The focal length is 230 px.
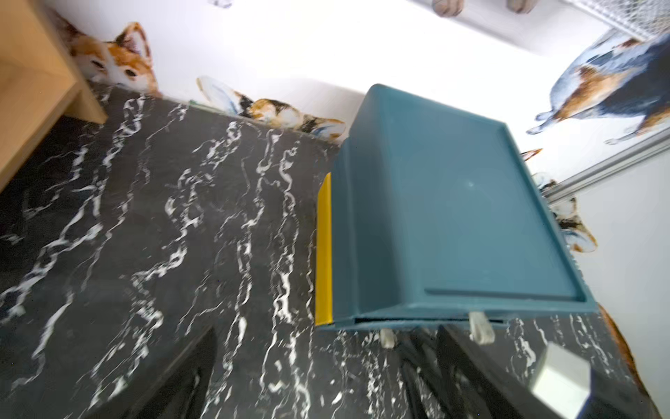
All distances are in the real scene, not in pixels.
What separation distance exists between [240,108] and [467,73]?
0.422 metres

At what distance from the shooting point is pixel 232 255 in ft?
1.116

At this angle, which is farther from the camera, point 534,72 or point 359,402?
point 534,72

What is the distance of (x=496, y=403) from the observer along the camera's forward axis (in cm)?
6.9

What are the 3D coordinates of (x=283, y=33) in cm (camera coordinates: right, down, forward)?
(-6.8, -24.6, 36.1)

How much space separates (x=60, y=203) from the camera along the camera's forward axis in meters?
0.305

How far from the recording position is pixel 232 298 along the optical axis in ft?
1.036

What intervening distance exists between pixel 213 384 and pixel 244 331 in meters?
0.058

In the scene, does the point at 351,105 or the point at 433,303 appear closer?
the point at 433,303

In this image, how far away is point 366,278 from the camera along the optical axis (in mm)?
200

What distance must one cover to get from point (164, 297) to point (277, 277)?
141 mm

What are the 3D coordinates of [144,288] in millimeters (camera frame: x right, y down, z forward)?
(-228, 98, 292)

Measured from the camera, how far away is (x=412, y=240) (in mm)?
170

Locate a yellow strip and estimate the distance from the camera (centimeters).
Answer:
[324, 254], 32.7 centimeters

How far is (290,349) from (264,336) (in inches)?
1.50

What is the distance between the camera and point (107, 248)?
299mm

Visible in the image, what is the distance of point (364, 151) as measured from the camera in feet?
0.793

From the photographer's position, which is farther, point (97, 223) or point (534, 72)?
point (534, 72)

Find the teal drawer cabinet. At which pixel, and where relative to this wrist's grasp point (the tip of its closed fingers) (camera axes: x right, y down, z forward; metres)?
(446, 217), offset (0.096, -0.041, 0.095)
